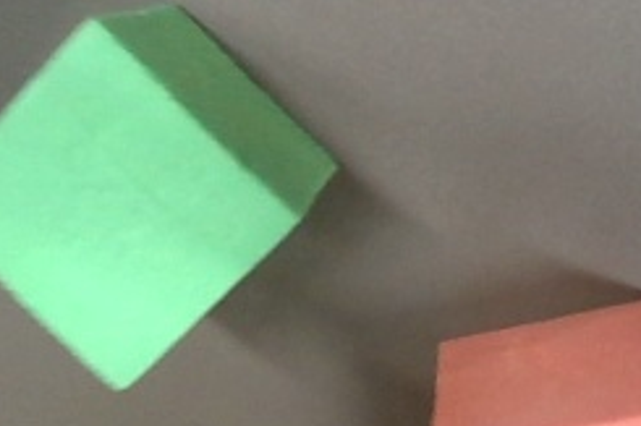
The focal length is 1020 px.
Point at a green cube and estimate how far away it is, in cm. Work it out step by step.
Location: (139, 179)
Edges: (27, 86), (236, 284)
Apparent size = sqrt((236 - 27)^2 + (284 - 86)^2) = 288 px
True size: about 6.0 cm
Distance = focal length * true size / apparent size = 1020 * 6.0 / 288 = 21.2 cm
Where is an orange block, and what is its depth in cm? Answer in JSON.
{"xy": [574, 419], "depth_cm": 22.2}
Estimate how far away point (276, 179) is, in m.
0.219
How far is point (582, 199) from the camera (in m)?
0.265
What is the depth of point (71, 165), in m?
0.212
